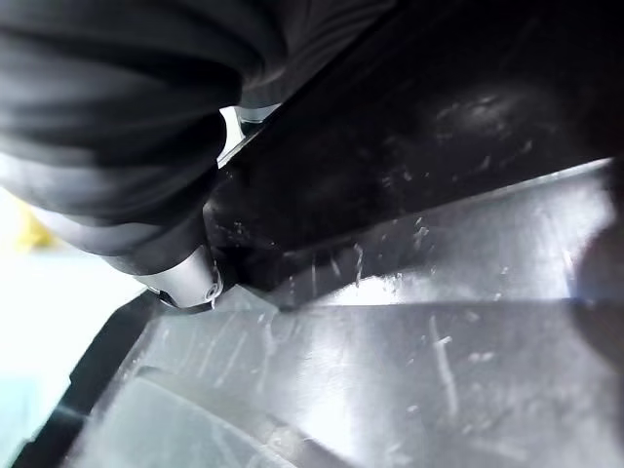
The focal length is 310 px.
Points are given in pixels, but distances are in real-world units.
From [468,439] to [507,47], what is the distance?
0.09 m

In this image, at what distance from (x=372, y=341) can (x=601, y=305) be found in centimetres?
5.2

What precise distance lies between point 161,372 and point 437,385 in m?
0.15

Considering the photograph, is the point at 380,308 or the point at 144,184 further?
the point at 380,308

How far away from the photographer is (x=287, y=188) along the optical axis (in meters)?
0.12

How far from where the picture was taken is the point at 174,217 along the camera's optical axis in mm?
78

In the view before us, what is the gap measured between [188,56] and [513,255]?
9.5cm

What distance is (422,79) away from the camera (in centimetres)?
8.5

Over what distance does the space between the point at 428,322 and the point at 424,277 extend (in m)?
0.02

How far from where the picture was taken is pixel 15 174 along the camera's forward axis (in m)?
0.06

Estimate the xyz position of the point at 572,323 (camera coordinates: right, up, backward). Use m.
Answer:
(0.065, -0.017, -0.072)

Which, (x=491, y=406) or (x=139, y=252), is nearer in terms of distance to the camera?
(x=491, y=406)

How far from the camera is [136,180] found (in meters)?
0.06

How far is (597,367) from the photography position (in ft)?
0.21

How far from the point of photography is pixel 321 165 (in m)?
0.11

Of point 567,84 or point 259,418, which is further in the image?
point 259,418

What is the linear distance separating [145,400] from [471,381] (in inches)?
6.50

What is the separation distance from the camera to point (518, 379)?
0.07 meters

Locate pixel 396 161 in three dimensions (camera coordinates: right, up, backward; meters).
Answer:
(0.034, 0.030, -0.104)

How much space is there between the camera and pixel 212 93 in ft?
0.20

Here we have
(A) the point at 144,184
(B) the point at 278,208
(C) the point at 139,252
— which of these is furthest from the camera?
(B) the point at 278,208

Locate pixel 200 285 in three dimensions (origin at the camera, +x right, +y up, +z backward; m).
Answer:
(-0.041, -0.016, -0.132)

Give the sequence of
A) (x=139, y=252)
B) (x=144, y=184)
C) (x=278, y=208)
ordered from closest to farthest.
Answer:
1. (x=144, y=184)
2. (x=139, y=252)
3. (x=278, y=208)
